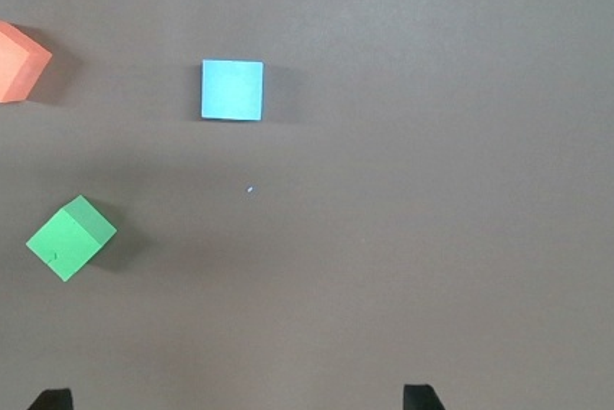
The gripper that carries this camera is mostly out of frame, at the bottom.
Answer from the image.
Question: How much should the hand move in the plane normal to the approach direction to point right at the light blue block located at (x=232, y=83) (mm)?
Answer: In the gripper's frame, pointing the fingers straight at the light blue block located at (x=232, y=83) calls for a shift of 29 mm to the left and 123 mm up.

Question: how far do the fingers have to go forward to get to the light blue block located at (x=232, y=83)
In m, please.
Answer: Approximately 0.420 m.

